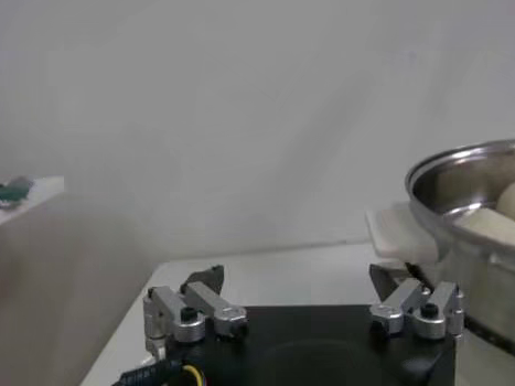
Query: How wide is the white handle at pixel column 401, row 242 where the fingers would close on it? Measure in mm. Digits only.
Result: 40
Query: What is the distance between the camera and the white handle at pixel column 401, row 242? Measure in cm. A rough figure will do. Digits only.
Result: 28
